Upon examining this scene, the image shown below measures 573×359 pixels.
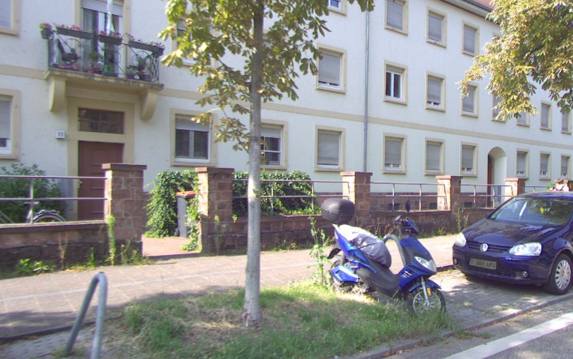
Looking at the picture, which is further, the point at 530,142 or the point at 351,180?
the point at 530,142

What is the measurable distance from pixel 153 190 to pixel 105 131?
548 centimetres

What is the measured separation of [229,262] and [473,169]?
736 inches

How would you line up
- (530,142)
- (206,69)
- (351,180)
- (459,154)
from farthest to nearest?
(530,142), (459,154), (351,180), (206,69)

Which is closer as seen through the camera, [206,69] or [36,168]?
[206,69]

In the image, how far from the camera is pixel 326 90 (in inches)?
706

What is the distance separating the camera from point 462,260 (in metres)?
7.07

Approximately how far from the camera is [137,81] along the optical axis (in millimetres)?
13293

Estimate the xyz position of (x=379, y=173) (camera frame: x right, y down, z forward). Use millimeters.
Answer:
(3951, -242, 19440)

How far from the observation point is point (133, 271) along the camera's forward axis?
7415 millimetres

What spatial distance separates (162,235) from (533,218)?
27.3 feet

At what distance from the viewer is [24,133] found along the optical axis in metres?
12.7

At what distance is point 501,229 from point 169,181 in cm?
776

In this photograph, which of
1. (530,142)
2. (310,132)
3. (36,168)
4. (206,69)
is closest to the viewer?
(206,69)

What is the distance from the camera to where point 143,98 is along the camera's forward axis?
545 inches

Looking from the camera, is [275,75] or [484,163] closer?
[275,75]

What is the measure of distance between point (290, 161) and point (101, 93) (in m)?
6.48

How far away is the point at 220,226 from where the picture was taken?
894 centimetres

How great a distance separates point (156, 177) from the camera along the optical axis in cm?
1178

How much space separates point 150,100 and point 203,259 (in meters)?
6.79

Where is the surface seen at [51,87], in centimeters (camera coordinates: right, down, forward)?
(-577, -219, 1238)

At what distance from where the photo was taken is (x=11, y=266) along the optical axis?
23.5 ft

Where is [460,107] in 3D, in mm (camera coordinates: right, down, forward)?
(8642, -3478, 22433)
